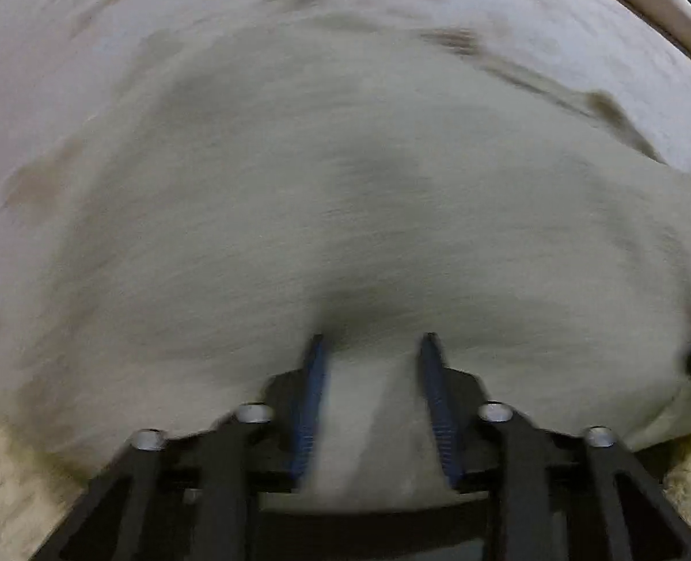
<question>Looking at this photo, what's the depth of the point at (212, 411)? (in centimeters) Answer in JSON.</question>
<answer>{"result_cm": 11.3}</answer>
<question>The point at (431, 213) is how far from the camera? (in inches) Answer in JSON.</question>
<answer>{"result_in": 5.6}</answer>
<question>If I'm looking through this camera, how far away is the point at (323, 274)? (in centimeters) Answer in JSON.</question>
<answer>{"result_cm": 12.9}</answer>
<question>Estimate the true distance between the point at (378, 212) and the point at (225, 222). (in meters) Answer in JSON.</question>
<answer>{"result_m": 0.060}</answer>
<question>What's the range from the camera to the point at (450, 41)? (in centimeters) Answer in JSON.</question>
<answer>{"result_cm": 20.9}</answer>
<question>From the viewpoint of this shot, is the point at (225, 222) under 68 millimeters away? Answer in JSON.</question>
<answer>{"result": false}</answer>
